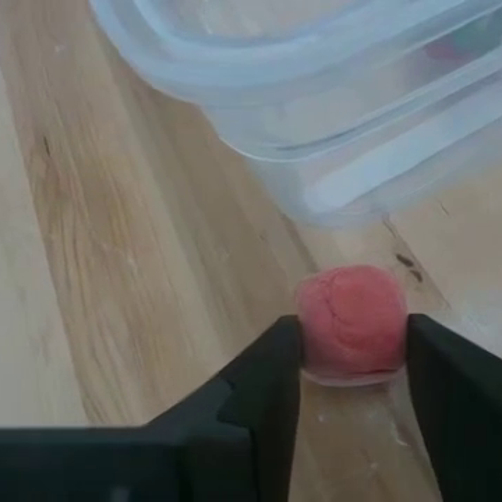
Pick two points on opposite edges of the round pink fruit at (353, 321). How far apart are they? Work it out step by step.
True span ≈ 3.0 cm
Edge pixels: (349, 265), (358, 383)
Span in pixels = √((358 − 349)² + (383 − 265)²) = 118 px
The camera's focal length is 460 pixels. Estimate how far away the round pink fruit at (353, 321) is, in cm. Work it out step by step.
Distance from the camera = focal length × true span / span in pixels = 460 × 3.0 / 118 = 11.7 cm
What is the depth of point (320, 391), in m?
0.12
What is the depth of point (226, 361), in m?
0.13
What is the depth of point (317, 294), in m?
0.11
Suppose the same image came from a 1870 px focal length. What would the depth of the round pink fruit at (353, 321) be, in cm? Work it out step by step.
Distance from the camera = focal length × true span / span in pixels = 1870 × 3.0 / 118 = 47.5 cm
